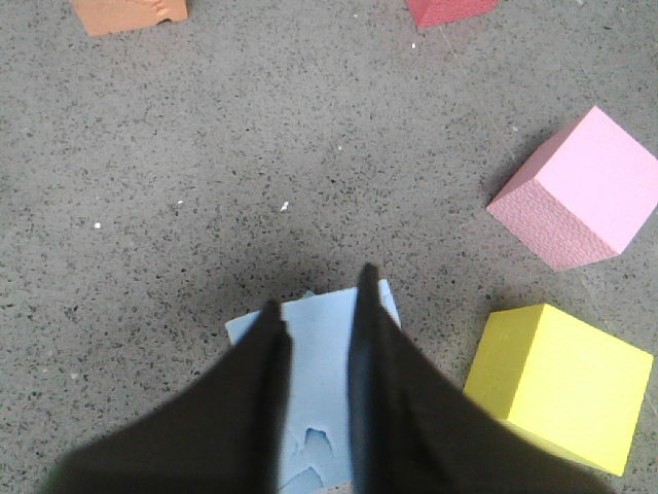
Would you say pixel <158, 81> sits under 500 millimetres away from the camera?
Yes.
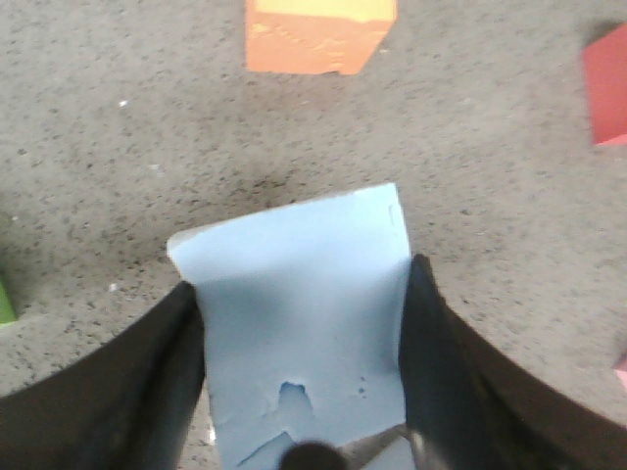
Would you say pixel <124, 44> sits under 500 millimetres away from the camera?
Yes.
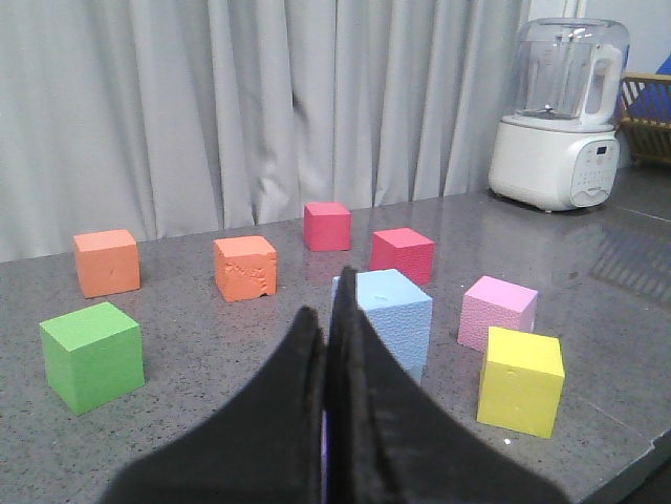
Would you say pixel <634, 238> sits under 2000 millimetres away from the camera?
Yes.
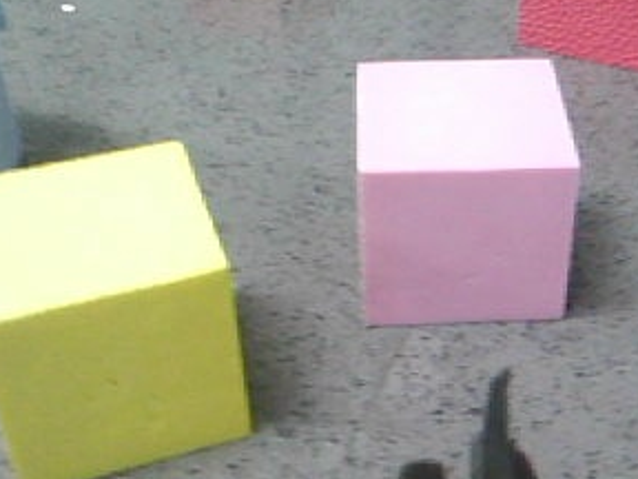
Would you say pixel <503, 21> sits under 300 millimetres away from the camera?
No.
